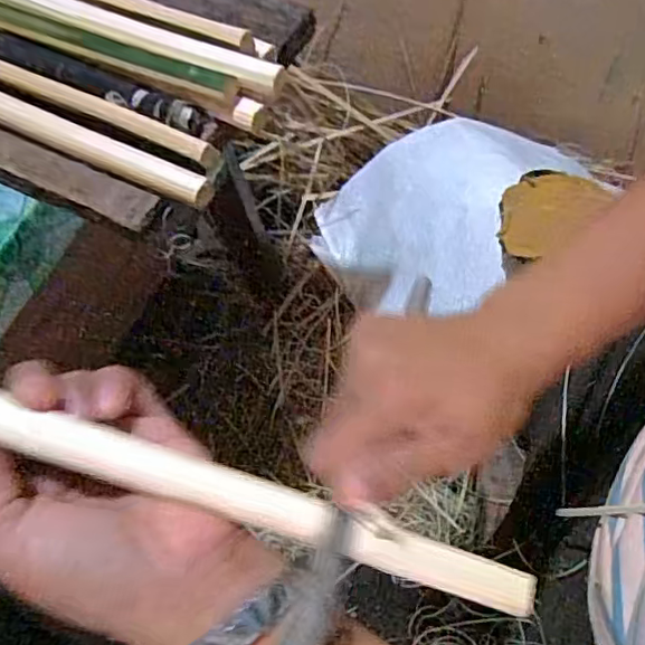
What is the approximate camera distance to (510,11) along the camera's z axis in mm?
776

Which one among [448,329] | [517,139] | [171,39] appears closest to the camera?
[448,329]

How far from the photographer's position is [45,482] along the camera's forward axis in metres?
0.270

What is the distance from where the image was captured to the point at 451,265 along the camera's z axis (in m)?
0.654

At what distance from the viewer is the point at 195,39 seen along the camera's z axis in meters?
0.458

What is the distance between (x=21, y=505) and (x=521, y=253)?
41.8 cm

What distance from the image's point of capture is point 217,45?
1.489ft

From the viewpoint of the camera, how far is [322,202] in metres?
0.846

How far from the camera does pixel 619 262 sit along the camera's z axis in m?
0.339

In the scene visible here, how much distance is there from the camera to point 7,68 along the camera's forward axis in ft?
1.587

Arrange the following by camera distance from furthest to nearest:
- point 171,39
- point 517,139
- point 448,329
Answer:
1. point 517,139
2. point 171,39
3. point 448,329

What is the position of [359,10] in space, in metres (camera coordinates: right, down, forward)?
(0.057, -0.335, 0.813)

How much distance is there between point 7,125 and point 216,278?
1.170ft

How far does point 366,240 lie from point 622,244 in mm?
446

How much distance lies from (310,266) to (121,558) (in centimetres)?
62.8

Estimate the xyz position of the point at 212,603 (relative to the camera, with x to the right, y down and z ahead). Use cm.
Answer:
(-4.0, 10.8, 22.9)

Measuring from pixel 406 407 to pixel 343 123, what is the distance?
61.3 cm

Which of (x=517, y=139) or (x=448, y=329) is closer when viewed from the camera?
(x=448, y=329)

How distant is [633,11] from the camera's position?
2.406ft

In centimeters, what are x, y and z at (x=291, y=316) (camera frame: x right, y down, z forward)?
(-2.9, 0.4, 81.3)

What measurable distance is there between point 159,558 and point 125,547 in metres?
0.012
